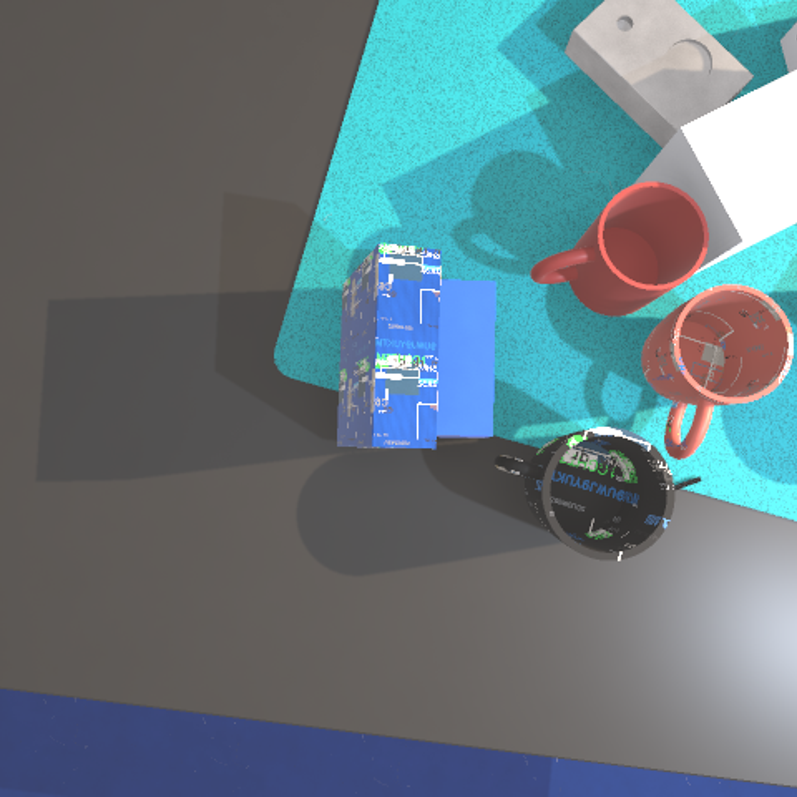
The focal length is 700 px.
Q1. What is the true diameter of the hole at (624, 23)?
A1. about 12 mm

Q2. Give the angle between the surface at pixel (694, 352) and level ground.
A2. about 0°

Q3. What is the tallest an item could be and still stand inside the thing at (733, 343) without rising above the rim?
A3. about 77 mm

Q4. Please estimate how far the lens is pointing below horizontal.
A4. about 86°

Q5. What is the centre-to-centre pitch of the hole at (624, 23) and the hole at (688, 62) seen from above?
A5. about 54 mm

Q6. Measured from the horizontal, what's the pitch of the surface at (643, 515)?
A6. about 89°

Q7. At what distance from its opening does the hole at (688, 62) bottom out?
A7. about 3 mm

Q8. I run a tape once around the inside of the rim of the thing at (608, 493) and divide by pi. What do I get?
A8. about 71 mm

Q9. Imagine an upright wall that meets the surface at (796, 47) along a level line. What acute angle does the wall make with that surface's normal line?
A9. about 90°

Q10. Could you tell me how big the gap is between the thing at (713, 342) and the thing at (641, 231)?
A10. about 12 mm

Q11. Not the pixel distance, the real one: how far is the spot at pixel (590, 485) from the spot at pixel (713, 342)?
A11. about 138 mm

